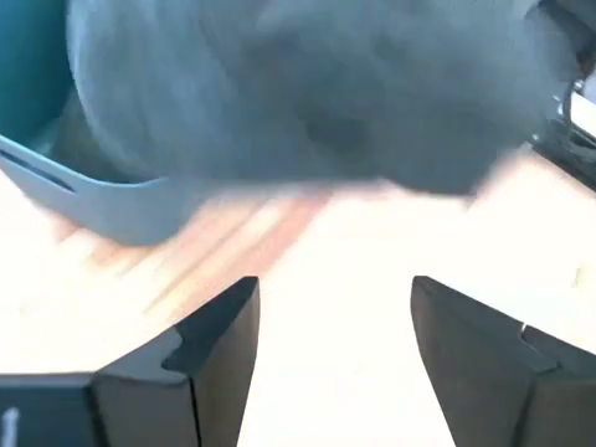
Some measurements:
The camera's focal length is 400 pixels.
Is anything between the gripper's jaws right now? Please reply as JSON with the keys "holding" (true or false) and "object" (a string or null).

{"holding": false, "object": null}

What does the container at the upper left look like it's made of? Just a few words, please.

Smooth plastic

Could you check if the teal bin @ (87, 186) is closer to the camera than 50 cm?

Yes.

Work out how far the spot at (278, 329) is from the camera's viewpoint. Measure in centimetres. A rough figure will do. Answer in a sentence.

The distance from the camera to the spot at (278, 329) is 33 cm.

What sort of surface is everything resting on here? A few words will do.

A pale, wood-look surface

